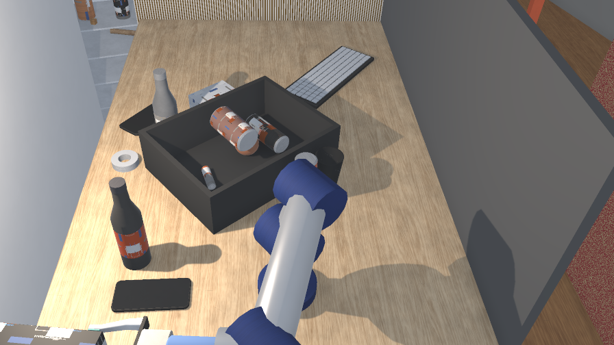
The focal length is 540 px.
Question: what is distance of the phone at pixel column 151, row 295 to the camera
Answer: 110 cm

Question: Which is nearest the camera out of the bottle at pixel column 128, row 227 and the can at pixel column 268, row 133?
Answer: The bottle

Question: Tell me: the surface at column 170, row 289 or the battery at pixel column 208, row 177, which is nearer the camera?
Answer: The surface at column 170, row 289

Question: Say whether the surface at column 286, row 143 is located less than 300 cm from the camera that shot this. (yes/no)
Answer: Yes

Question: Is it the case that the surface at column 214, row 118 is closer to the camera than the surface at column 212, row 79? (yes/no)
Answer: Yes

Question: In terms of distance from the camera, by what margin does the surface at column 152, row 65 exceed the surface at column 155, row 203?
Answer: 46 cm

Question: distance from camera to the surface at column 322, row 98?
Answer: 164 cm

